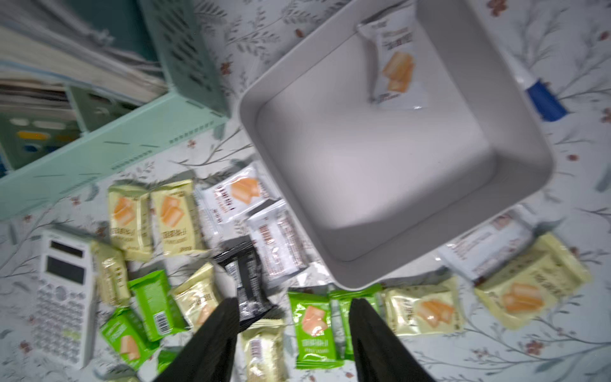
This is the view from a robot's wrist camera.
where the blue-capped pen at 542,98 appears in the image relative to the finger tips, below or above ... Above.
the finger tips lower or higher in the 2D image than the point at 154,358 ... Higher.
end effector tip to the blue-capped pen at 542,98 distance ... 261 millimetres.
